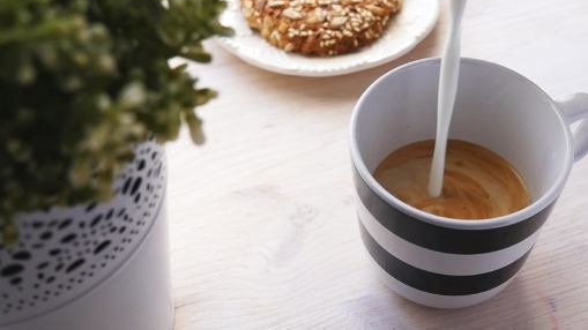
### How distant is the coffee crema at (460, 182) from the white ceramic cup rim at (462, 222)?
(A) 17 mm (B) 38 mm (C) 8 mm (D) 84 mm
(D) 84 mm

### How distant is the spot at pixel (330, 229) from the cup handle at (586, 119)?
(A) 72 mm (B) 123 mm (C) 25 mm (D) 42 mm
(B) 123 mm

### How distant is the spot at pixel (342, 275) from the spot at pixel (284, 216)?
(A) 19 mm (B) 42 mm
(B) 42 mm

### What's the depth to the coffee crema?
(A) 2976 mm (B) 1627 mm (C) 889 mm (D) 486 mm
(D) 486 mm

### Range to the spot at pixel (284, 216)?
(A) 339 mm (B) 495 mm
(B) 495 mm

